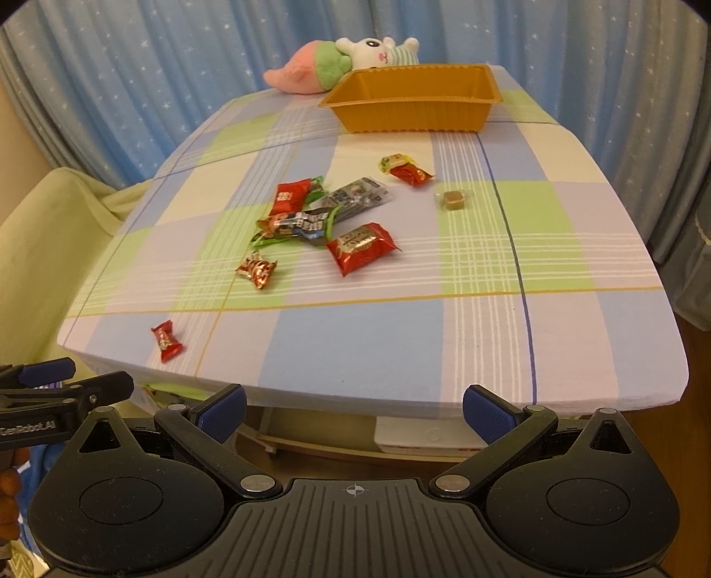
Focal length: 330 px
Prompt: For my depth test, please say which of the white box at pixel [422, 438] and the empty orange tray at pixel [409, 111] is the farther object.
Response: Of the pair the white box at pixel [422, 438] and the empty orange tray at pixel [409, 111], the one farther out is the white box.

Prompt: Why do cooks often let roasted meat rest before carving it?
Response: Resting helps the meat keep more of its juices when it is cut.

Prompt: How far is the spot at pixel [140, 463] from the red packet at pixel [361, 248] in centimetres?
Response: The spot at pixel [140, 463] and the red packet at pixel [361, 248] are 26.8 cm apart.

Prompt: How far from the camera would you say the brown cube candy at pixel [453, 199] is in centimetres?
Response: The brown cube candy at pixel [453, 199] sits 34.2 cm from the camera.

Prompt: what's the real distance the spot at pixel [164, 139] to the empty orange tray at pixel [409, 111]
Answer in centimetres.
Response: The segment joining the spot at pixel [164, 139] and the empty orange tray at pixel [409, 111] has a length of 107.8 cm.

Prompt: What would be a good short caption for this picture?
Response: Robot gripper facing a table of scattered sweets

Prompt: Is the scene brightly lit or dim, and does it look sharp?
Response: Evenly lit and fairly sharp

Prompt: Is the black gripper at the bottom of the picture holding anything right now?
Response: No, its jaws are open and empty.

